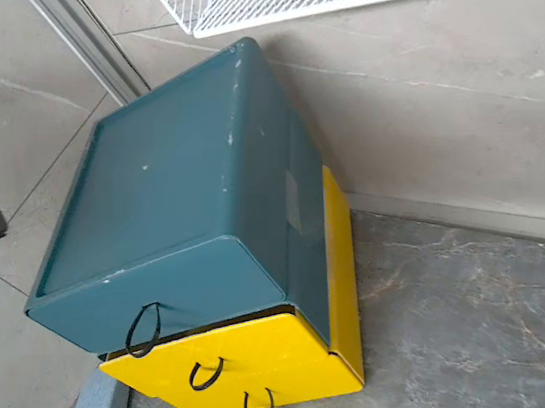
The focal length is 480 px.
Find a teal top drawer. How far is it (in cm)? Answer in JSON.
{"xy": [193, 219], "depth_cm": 30.5}
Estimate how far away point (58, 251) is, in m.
0.376
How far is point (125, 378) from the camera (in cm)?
41.6
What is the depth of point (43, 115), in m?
0.600
